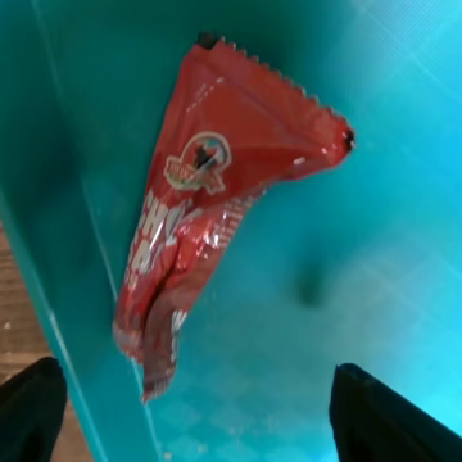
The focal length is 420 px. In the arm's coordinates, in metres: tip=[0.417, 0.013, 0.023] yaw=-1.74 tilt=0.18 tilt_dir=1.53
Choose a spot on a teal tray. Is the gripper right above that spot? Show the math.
Teal tray: pixel (426, 277)
Spot straight below the gripper: (212, 308)
Offset right in the picture ≈ 0.053 m
Offset up in the picture ≈ 0.017 m
Picture right, in the arm's axes = (cos(yaw), sin(yaw)) = (cos(-1.74), sin(-1.74)) = (-0.168, -0.986)
Picture up, in the arm's axes = (-sin(yaw), cos(yaw)) = (0.986, -0.168)
Move = offset right * picture right + offset up * picture up = 0.053 * (-0.168, -0.986) + 0.017 * (0.986, -0.168) = (0.008, -0.055) m
Goal = tip + move = (0.417, 0.013) + (0.008, -0.055) = (0.425, -0.042) m
Length of the move = sqrt(0.008^2 + (-0.055)^2) = 0.056 m
Lined up (within 0.02 m)? 0.056 >= 0.02, so no
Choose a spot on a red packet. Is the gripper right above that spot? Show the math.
Red packet: pixel (250, 135)
Spot straight below the gripper: (212, 308)
Offset right in the picture ≈ 0.009 m
Offset up in the picture ≈ 0.056 m
Picture right, in the arm's axes = (cos(yaw), sin(yaw)) = (cos(-1.74), sin(-1.74)) = (-0.168, -0.986)
Picture up, in the arm's axes = (-sin(yaw), cos(yaw)) = (0.986, -0.168)
Move = offset right * picture right + offset up * picture up = 0.009 * (-0.168, -0.986) + 0.056 * (0.986, -0.168) = (0.054, -0.018) m
Goal = tip + move = (0.417, 0.013) + (0.054, -0.018) = (0.471, -0.005) m
Length of the move = sqrt(0.054^2 + (-0.018)^2) = 0.057 m
Lined up (within 0.02 m)? 0.057 >= 0.02, so no
